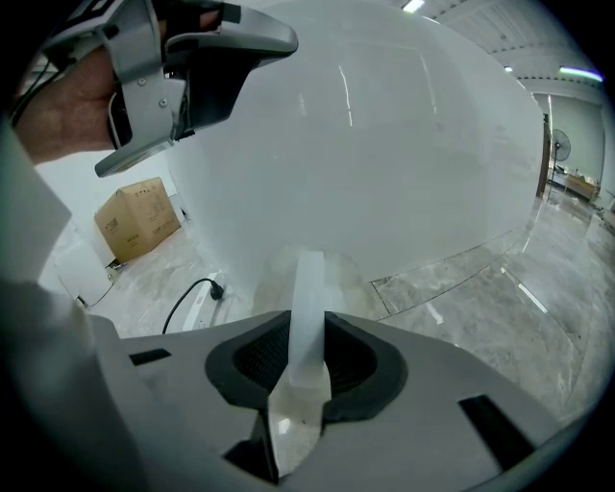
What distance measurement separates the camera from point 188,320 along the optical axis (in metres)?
0.26

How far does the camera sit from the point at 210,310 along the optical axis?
0.32m

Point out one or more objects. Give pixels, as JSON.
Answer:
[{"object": "black cable", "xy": [186, 294]}]

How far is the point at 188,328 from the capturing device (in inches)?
9.77

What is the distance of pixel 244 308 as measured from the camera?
0.33 meters

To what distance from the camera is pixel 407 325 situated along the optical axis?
8.91 inches

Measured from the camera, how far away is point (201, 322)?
0.896 feet

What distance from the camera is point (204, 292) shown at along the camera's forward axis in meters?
0.34

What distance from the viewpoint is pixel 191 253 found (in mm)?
706

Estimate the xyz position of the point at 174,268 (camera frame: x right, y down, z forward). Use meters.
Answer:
(-0.699, 0.139, 0.594)
